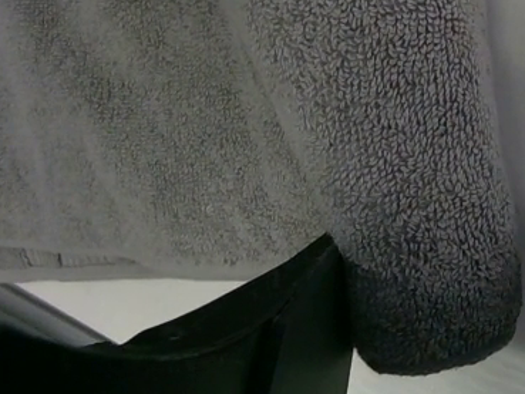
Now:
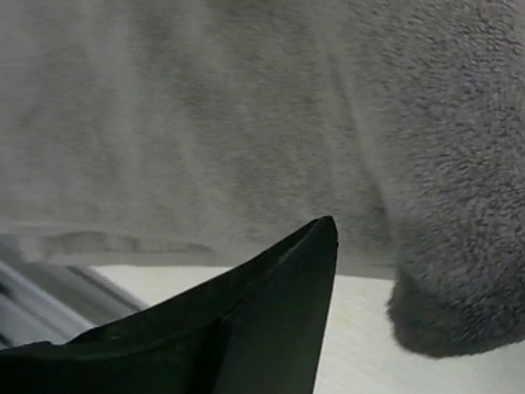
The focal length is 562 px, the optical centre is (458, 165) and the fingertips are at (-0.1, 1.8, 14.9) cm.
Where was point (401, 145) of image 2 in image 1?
[319, 157]
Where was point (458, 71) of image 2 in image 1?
[382, 62]
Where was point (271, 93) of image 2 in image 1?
[183, 85]
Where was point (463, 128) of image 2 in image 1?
[390, 132]
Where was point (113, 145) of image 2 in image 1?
[14, 152]
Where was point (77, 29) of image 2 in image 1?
out of view
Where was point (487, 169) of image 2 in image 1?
[422, 178]
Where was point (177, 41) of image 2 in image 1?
[68, 29]
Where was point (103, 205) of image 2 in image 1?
[14, 219]
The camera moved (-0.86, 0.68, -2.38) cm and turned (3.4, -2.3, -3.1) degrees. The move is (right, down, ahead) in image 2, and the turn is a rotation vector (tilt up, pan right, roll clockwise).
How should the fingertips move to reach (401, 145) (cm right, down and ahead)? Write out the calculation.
In image 1: (319, 157)
Lens distortion: small
Without the rotation = (319, 157) rotated by (-3.4, 2.3, 3.1) degrees = (342, 183)
Shift in x = 342 - 401 = -59 px
Pixels from centre = 342 - 458 = -116 px
Depth = (focal length * move right - pixels from centre * move ahead) / shift = (562 * (-0.86) - (-116) * (-2.38)) / (-59) = (-483.32 - 276.08) / (-59) = -759.4 / (-59) = 12.9 cm
Right of the camera = (x - centre x) * depth / focal length = (401 - 458) * 12.9 / 562 = -1.3 cm
Down from the camera = (y - centre y) * depth / focal length = (145 - 165) * 12.9 / 562 = -0.5 cm
Offset = (right, down, depth) - fingertips = (-1.3, -0.5, 12.9) - (-0.1, 1.8, 14.9) = (-1.2, -2.3, -2.0) cm
Between the fingers? no
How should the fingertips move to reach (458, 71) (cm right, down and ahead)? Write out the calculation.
In image 1: (382, 62)
Lens distortion: small
Without the rotation = (382, 62) rotated by (-3.4, 2.3, 3.1) degrees = (410, 93)
Shift in x = 410 - 458 = -48 px
Pixels from centre = 410 - 458 = -48 px
Depth = (focal length * move right - pixels from centre * move ahead) / shift = (562 * (-0.86) - (-48) * (-2.38)) / (-48) = (-483.32 - 114.24) / (-48) = -597.56 / (-48) = 12.4 cm
Right of the camera = (x - centre x) * depth / focal length = (458 - 458) * 12.4 / 562 = 0.0 cm
Down from the camera = (y - centre y) * depth / focal length = (71 - 165) * 12.4 / 562 = -2.1 cm
Offset = (right, down, depth) - fingertips = (0.0, -2.1, 12.4) - (-0.1, 1.8, 14.9) = (0.1, -3.9, -2.5) cm
Between the fingers? no
